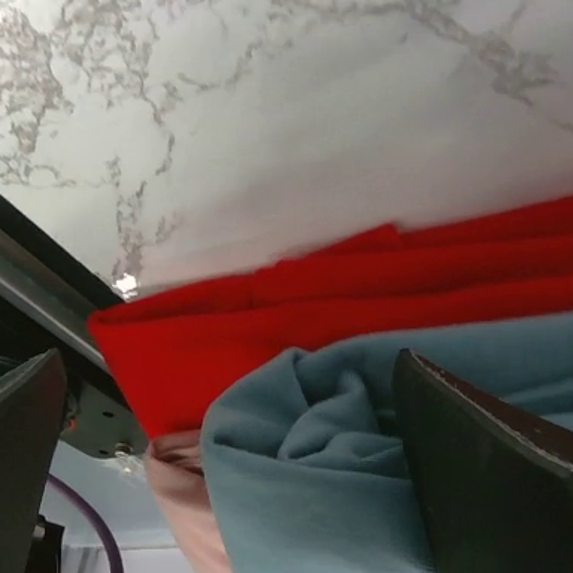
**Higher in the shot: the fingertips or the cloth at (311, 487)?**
the fingertips

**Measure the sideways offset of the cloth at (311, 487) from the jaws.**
0.020 meters to the right

